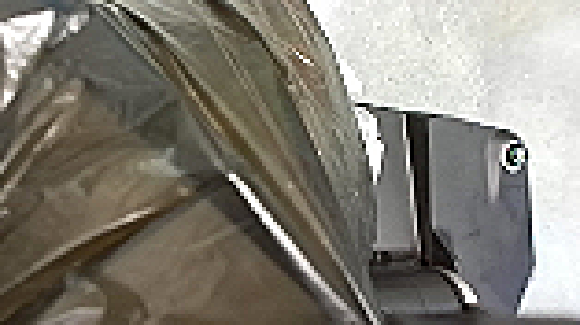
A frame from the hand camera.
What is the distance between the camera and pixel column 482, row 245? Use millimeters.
Measured from the camera, pixel column 482, row 245 is 570 millimeters away.
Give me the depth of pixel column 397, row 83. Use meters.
The camera is separated from pixel column 397, row 83 by 0.893 meters.
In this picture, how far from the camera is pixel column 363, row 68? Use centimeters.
The camera is separated from pixel column 363, row 68 by 86.1 centimeters.
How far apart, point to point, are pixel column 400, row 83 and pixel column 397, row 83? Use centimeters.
Straight-line distance, pixel column 400, row 83 to pixel column 397, row 83: 1.2 centimeters.
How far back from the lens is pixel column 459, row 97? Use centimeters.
The distance from the camera to pixel column 459, row 97 is 95.7 centimeters.
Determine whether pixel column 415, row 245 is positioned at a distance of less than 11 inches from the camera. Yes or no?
no
